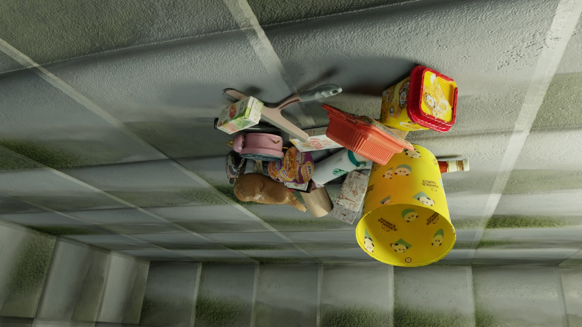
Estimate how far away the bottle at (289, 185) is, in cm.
130.0
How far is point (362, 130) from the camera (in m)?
0.88
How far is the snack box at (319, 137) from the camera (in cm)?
109.2
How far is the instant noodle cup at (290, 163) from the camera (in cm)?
119.5
